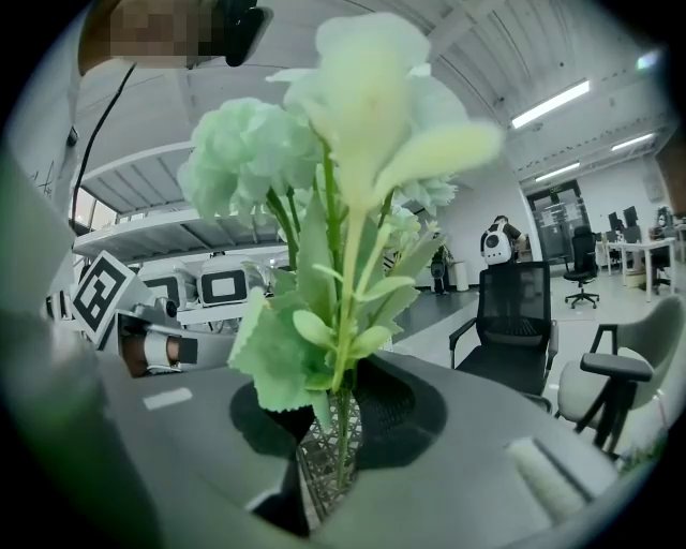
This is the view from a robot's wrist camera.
- what is distance between the surface at (475, 223) and the surface at (283, 261)
- 4.24 metres
- Along the viewing direction, how far away is the surface at (475, 223)?
- 3.14 metres
- Work out how far the surface at (214, 281) is from the surface at (468, 190).
- 4.81 metres
- Roughly how much farther back than the surface at (214, 281) is the surface at (426, 316)?
- 1.65 metres
- What is the range offset of the surface at (475, 248) behind the surface at (283, 261)?
- 2.37 metres
- If I'm looking through this camera, how far away is the surface at (461, 190)?
- 3.27 metres
- Calculate the distance from the surface at (426, 316) to the surface at (461, 190).
- 3.29 metres
- please estimate depth for the surface at (468, 190)
- 3.13 metres
